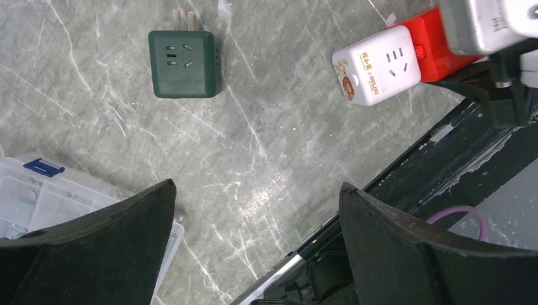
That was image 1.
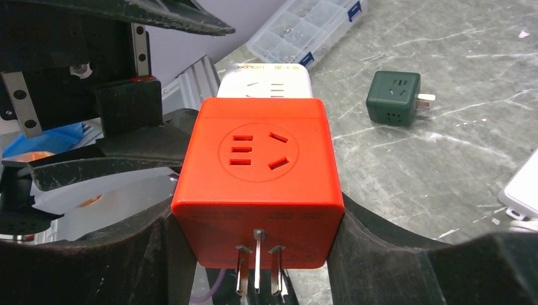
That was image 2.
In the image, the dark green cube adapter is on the right.
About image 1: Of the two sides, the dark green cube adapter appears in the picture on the left.
